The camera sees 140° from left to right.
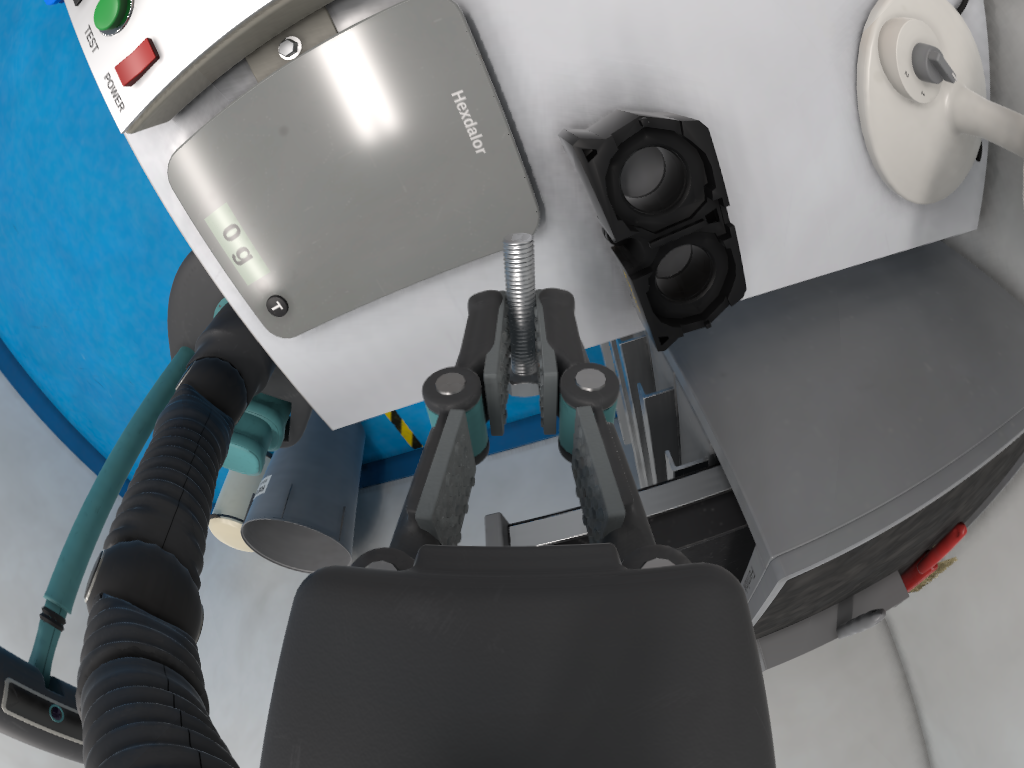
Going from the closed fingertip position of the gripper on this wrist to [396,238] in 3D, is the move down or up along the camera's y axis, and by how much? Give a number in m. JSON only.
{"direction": "up", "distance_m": 0.079}

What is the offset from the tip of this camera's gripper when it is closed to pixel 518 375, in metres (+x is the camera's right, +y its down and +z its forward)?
(-0.001, 0.010, 0.016)

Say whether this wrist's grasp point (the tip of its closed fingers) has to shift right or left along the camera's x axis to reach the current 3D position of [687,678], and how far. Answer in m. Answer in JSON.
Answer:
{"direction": "right", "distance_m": 0.019}

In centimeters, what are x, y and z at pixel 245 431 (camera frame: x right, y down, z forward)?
(-53.8, 9.6, 72.7)

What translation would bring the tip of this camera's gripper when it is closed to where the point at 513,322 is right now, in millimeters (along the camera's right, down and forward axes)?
(-3, -7, 3)

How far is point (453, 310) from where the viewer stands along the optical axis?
0.308 m

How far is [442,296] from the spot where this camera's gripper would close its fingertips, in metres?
0.180

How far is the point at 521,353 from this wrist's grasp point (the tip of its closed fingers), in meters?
0.010

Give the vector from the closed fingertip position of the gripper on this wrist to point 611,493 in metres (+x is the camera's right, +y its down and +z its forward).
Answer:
(0.016, 0.034, -0.057)

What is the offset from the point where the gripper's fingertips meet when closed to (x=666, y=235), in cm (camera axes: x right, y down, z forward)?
(8.8, -7.4, 8.9)

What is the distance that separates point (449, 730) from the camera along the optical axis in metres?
0.038

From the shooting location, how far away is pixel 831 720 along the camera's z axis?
49.9 centimetres

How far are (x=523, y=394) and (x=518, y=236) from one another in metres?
0.056

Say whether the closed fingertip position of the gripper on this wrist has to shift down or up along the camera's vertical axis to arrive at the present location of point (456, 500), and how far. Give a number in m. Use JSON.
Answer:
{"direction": "down", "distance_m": 0.039}

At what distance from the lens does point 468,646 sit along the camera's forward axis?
0.046 meters

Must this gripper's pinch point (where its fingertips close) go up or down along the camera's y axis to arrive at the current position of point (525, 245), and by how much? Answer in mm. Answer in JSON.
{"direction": "up", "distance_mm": 29}

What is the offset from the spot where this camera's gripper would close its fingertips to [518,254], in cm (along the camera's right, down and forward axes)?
(-0.1, -2.6, -1.3)

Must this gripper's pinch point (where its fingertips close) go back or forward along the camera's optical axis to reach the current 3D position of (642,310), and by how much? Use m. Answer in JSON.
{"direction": "forward", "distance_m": 0.121}
